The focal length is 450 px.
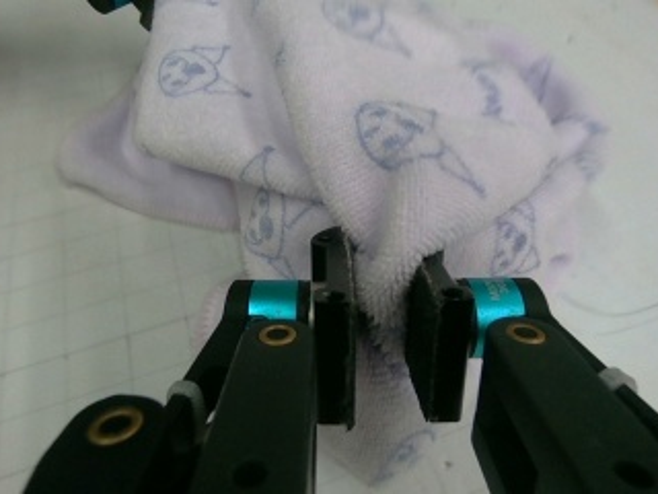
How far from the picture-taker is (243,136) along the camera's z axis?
158 millimetres

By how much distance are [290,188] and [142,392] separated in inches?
3.62

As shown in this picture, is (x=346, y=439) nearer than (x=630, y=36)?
Yes

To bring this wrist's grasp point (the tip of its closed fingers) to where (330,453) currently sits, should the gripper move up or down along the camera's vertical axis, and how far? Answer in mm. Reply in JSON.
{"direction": "down", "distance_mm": 57}

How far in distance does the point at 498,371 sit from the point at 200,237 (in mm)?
161

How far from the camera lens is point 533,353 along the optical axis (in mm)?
66

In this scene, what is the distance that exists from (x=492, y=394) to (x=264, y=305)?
0.043 m

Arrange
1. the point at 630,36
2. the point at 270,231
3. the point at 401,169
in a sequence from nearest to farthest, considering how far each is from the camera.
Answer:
the point at 401,169, the point at 270,231, the point at 630,36

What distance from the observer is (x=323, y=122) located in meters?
0.124

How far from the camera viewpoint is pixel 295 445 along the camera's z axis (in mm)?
50

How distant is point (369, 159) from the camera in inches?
4.61

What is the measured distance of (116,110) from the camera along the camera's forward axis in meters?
0.235

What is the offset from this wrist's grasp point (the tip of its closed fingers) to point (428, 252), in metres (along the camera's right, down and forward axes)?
(0.013, -0.005, -0.016)

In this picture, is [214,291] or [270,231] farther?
[214,291]

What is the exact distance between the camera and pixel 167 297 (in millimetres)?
185

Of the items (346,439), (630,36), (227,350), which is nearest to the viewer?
(227,350)

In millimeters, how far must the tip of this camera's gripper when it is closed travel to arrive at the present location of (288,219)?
50

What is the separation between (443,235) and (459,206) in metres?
0.010

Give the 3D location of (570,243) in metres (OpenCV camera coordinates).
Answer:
(0.102, -0.001, 0.189)

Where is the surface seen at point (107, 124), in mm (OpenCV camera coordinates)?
(-114, -63, 229)

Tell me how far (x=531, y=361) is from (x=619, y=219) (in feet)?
0.596

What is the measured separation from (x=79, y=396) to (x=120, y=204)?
0.093 m

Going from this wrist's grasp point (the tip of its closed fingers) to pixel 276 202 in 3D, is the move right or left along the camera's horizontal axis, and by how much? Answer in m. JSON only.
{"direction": "left", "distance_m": 0.027}

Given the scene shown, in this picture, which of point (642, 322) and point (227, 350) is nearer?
point (227, 350)

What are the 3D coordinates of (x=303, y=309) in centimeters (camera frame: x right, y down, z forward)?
(-0.5, 1.2, 8.4)

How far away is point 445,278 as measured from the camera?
0.086 meters

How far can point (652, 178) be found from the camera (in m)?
0.225
